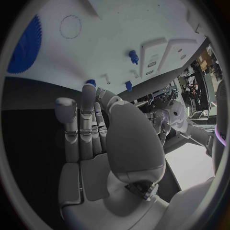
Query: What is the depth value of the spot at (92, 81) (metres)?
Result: 0.125 metres.
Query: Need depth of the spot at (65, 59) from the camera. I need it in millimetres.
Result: 61 millimetres.
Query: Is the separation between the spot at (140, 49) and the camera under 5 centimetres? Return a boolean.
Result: False
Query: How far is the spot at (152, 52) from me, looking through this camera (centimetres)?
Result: 8.7 centimetres.
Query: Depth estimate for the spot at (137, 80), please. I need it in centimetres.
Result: 20.8 centimetres.
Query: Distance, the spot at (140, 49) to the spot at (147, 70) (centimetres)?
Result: 7.1 centimetres.
